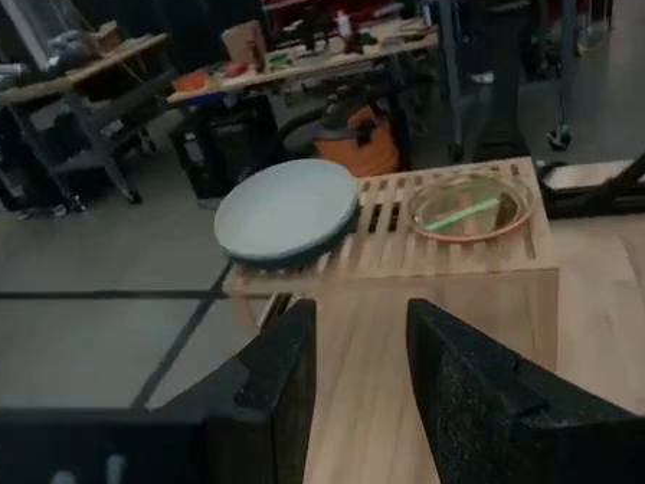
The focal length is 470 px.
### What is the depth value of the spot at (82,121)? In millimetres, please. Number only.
3624

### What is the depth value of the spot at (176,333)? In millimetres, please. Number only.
2286

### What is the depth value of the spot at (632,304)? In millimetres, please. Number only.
614

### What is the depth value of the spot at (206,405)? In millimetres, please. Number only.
61

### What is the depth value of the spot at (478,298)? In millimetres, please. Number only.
702

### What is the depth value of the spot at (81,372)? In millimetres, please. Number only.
2235

